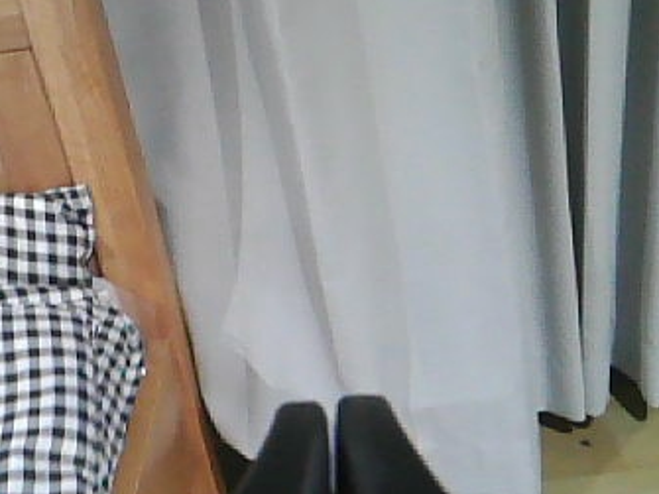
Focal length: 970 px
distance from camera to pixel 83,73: 929 millimeters
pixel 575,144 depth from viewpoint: 1212 millimeters
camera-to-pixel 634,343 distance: 1395 millimeters
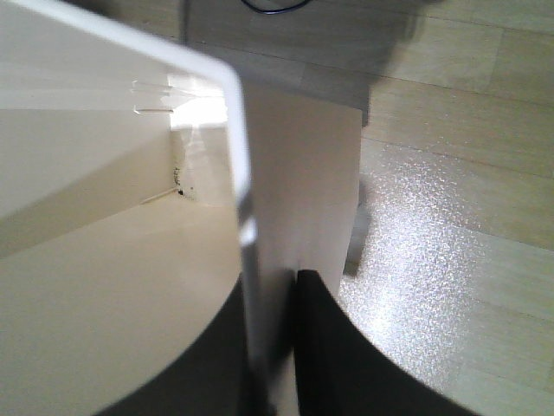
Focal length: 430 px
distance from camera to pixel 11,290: 323 millimeters
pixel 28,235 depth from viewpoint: 376 millimeters
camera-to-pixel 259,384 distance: 66 millimeters
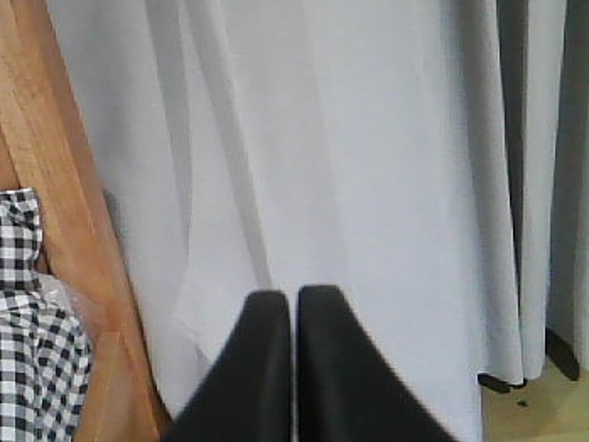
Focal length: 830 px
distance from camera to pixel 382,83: 902 millimeters
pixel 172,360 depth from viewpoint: 1025 millimeters
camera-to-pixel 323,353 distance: 99 millimeters
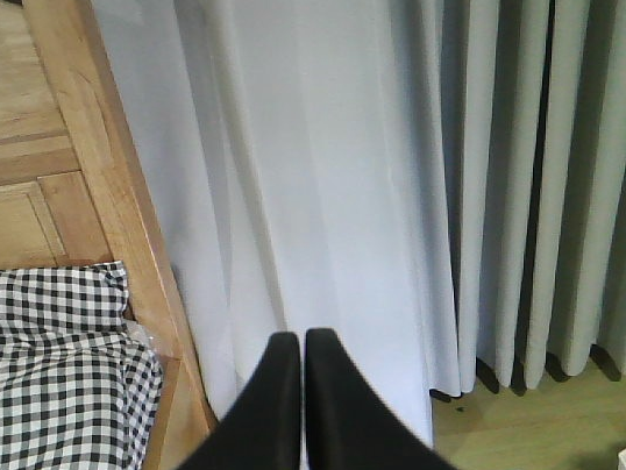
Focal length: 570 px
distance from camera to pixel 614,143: 1020 millimeters
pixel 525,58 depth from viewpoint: 933 millimeters
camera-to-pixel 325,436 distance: 82 millimeters
